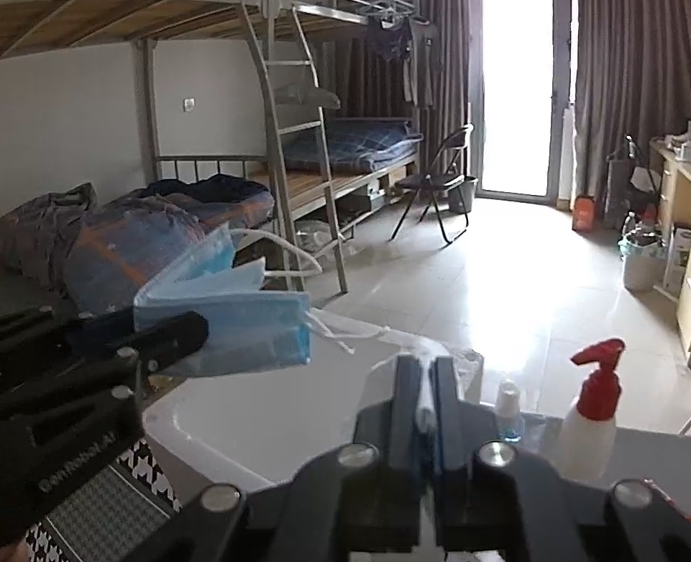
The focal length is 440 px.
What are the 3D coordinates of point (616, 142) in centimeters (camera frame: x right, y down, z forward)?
(207.3, -107.7, 282.6)

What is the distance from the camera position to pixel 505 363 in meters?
1.701

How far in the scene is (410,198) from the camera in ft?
10.508

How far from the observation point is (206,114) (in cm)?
275.5

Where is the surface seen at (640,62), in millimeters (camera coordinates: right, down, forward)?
(2201, -1686, 2511)

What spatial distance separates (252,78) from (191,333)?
3332 mm

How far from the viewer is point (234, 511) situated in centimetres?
6.7

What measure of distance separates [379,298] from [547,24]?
106.41 inches

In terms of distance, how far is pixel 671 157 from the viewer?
1961mm

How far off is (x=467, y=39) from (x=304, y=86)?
195.1cm

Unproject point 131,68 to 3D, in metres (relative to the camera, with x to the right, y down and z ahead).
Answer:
(-1.303, -1.184, 2.135)

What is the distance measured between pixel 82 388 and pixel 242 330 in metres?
0.082

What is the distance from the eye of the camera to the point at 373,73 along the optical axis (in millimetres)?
3627

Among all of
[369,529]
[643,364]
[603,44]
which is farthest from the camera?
[603,44]

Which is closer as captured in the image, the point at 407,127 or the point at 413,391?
the point at 413,391

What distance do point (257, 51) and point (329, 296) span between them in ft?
4.175

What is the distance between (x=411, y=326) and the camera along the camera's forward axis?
2.011 m

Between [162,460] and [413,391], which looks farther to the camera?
[162,460]

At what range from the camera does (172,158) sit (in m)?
2.372

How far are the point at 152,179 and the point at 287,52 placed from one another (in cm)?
148.9

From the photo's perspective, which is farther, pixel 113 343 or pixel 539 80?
pixel 539 80

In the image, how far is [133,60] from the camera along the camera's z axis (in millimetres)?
2126

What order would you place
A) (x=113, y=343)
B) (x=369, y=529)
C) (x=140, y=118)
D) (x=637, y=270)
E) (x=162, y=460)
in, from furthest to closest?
(x=140, y=118) > (x=637, y=270) > (x=162, y=460) > (x=113, y=343) > (x=369, y=529)
